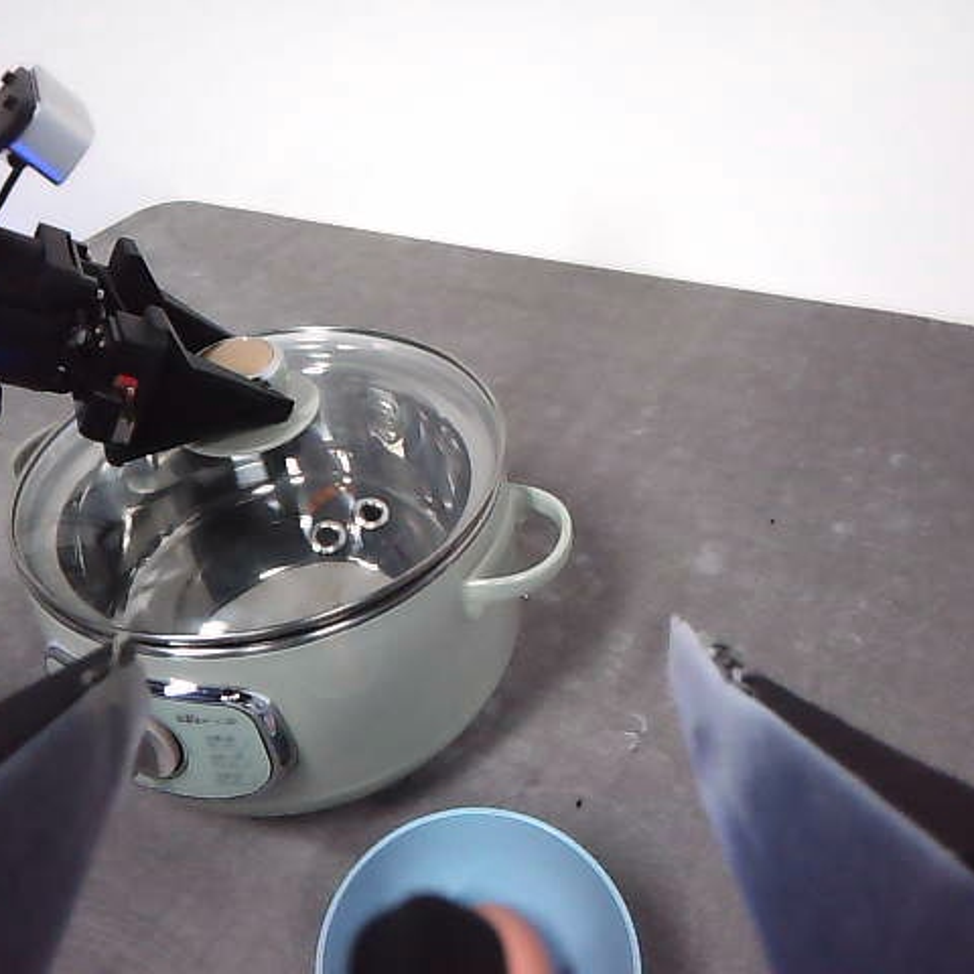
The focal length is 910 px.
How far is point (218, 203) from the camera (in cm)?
106.6
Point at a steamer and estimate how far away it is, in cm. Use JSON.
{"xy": [360, 699], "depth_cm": 38.6}
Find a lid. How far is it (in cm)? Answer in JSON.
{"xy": [376, 455], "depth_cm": 52.5}
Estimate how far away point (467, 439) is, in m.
0.46
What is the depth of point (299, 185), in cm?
98.9
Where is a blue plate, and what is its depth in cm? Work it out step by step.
Position in the image: (569, 863)
Opposite edges: (337, 890), (617, 890)
Apparent span = 617 - 337 = 280 px
Real span ≈ 10.9 cm
Distance = focal length * real span / apparent span = 910 * 10.9 / 280 = 35.4 cm
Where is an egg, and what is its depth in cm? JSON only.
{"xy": [510, 942], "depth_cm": 37.8}
